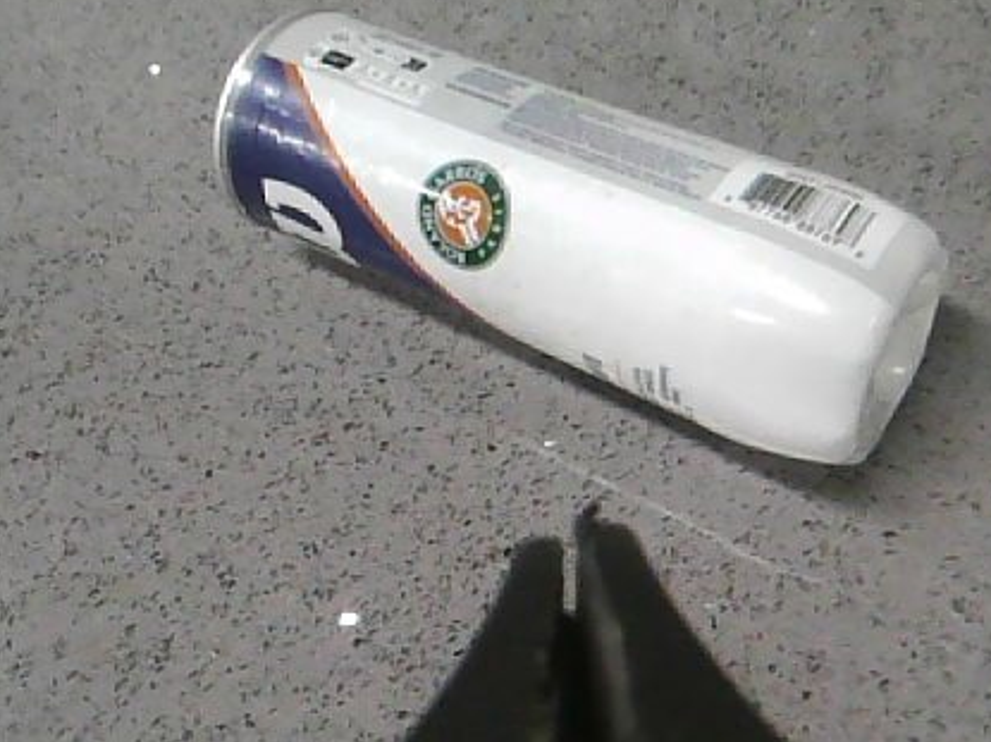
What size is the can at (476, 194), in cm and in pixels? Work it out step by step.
True size ≈ 20.8 cm
Edges: (220, 98), (917, 359)
Apparent size = √((917 - 220)² + (359 - 98)²) = 744 px
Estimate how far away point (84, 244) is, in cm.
41.3
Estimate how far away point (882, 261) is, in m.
0.27
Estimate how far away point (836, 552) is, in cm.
29.5
